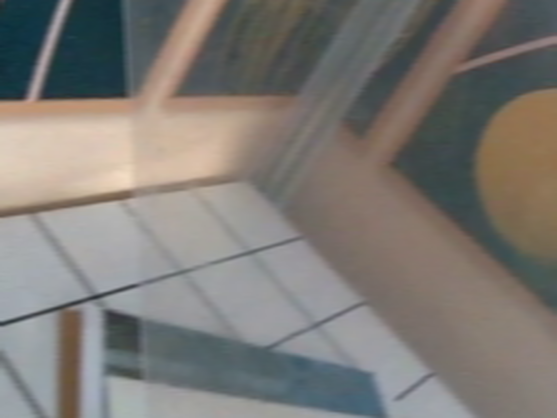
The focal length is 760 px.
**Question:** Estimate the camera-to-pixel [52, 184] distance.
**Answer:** 643 mm.

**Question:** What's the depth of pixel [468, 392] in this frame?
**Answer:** 773 mm from the camera.

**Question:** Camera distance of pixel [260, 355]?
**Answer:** Roughly 655 mm.

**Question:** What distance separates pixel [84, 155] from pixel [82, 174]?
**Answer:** Somewhere around 24 mm.

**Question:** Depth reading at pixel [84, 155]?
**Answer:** The camera is 648 mm from pixel [84, 155].

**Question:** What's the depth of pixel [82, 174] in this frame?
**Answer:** That's 665 mm.

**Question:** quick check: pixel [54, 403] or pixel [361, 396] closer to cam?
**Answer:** Pixel [54, 403] is closest.

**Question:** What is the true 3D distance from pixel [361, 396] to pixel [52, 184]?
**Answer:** roughly 327 mm

